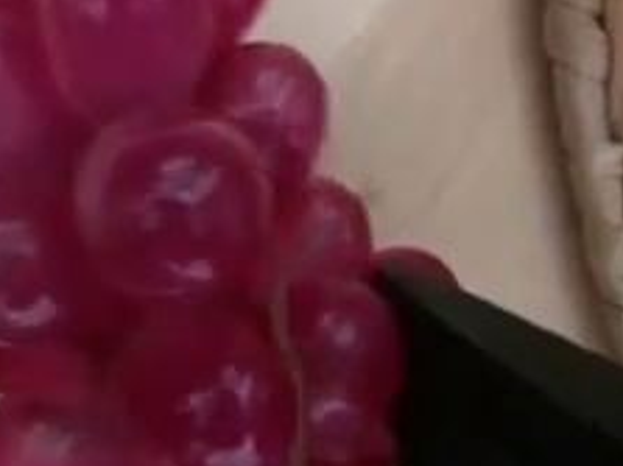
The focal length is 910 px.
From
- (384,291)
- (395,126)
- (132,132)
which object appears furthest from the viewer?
(395,126)

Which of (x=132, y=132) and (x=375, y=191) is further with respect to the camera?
(x=375, y=191)

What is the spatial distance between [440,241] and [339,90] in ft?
0.093

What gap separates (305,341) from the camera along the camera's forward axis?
0.090 metres

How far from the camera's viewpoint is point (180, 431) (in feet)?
0.263

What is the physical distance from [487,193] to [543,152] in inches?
0.43

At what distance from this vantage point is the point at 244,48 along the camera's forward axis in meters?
0.094

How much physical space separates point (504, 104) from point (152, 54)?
0.262 ft

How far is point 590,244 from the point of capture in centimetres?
15.0

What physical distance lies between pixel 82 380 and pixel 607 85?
0.300 ft

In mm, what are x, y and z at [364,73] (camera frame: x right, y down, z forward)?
(8, -24, 141)

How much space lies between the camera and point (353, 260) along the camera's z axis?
3.89 inches

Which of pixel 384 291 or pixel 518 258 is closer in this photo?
pixel 384 291

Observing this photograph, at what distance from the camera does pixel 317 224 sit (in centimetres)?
9.6

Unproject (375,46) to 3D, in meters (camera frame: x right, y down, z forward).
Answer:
(0.009, -0.028, 0.141)

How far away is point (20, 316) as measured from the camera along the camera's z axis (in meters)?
0.081

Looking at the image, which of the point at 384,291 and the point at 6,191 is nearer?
the point at 6,191

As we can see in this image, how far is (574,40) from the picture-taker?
0.140m

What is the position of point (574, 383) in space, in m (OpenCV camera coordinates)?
(0.021, 0.012, 0.083)

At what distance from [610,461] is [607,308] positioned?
0.269ft

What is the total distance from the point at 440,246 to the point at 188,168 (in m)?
0.077

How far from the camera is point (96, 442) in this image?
0.085 meters

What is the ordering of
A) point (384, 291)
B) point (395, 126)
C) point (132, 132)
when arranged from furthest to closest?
point (395, 126), point (384, 291), point (132, 132)
